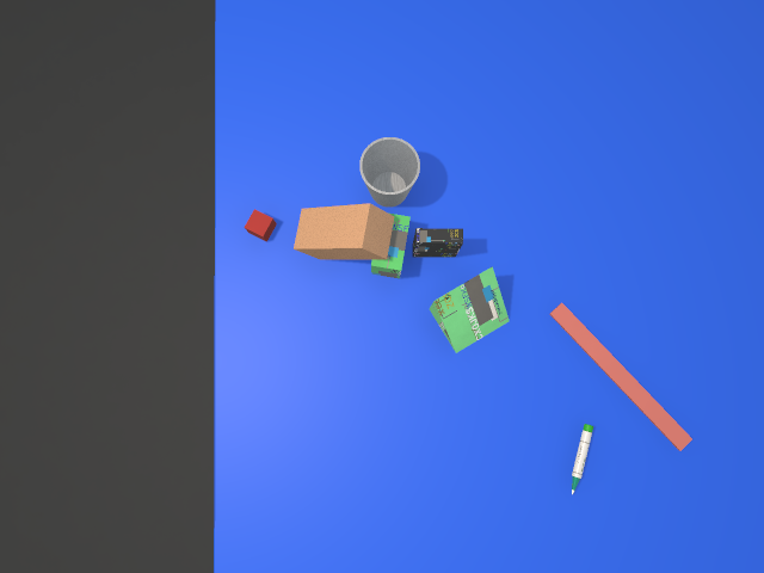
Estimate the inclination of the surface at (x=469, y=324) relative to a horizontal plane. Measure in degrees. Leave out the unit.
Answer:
48
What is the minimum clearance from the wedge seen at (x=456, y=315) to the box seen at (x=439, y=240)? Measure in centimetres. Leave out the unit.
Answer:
4.0
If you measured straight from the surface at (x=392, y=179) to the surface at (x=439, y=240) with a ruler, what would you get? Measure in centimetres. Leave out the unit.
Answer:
13.7
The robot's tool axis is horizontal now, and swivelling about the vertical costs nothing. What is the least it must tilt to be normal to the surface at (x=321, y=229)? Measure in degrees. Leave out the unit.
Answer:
52
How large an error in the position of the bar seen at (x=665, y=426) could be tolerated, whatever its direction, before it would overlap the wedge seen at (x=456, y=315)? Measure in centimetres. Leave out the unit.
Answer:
5.2
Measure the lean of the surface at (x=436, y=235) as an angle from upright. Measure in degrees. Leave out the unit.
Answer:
90
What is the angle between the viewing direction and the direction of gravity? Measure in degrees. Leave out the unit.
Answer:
10
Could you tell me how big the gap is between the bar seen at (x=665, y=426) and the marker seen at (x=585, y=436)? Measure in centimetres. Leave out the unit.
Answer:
5.9
